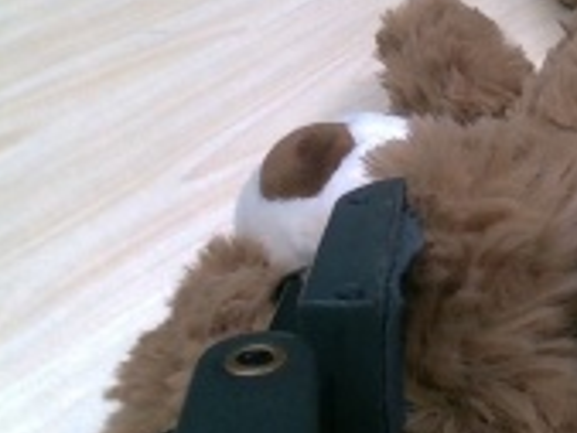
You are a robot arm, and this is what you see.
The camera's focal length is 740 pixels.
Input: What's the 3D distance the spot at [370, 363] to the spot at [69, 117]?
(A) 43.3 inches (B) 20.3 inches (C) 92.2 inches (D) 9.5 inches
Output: D
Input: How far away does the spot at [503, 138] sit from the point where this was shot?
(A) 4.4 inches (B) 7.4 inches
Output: A
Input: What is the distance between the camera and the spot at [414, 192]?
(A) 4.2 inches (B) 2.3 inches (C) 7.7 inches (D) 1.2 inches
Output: A
